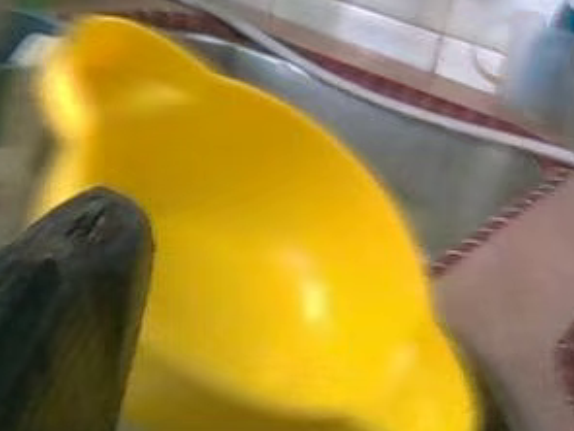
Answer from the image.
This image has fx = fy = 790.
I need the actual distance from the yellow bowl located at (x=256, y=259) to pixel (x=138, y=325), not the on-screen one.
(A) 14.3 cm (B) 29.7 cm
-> (A) 14.3 cm
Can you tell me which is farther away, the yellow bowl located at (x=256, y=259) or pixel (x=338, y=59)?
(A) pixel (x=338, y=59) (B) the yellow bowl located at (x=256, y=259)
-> (A) pixel (x=338, y=59)
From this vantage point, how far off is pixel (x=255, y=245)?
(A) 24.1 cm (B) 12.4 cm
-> (A) 24.1 cm
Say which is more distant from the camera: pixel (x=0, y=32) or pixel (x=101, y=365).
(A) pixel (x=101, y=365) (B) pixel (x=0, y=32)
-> (B) pixel (x=0, y=32)
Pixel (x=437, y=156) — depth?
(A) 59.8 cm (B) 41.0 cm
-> (A) 59.8 cm
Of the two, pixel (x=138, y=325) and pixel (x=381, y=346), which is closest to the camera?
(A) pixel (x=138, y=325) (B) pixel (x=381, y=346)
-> (A) pixel (x=138, y=325)
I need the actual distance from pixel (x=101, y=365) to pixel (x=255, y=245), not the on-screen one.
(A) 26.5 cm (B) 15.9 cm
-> (B) 15.9 cm
